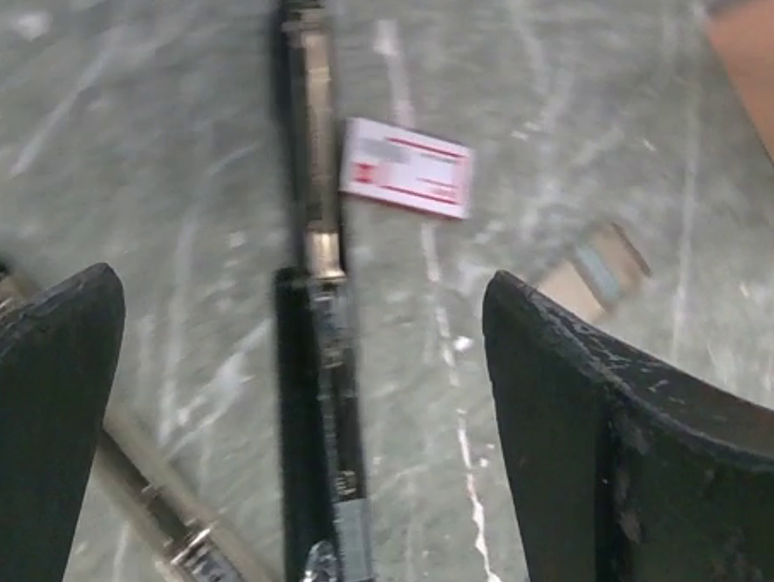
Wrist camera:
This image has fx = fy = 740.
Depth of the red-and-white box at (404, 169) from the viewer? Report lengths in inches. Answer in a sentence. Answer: The distance from the camera to the red-and-white box at (404, 169) is 14.7 in.
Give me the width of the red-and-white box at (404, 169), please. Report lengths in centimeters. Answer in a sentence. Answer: Measured across, the red-and-white box at (404, 169) comes to 3.9 cm.
